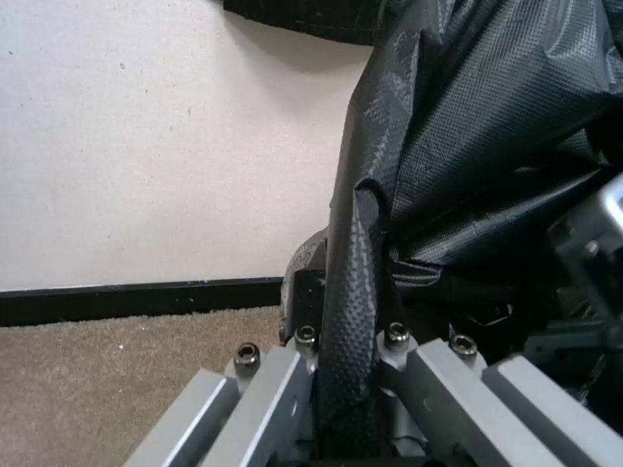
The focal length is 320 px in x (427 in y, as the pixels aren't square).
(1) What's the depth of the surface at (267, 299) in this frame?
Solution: 24in
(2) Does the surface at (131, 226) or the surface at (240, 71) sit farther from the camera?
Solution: The surface at (131, 226)
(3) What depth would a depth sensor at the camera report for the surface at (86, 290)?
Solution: 20in
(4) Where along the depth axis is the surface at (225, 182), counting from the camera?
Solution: 19in
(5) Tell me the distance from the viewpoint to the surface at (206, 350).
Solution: 21in
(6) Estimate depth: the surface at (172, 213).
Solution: 19in
